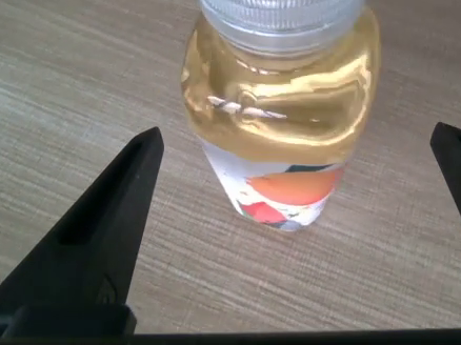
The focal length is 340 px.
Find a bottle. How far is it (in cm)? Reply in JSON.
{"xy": [280, 75], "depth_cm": 8.7}
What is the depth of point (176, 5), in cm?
29.3
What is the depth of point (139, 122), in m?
0.248
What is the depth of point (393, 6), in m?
0.300
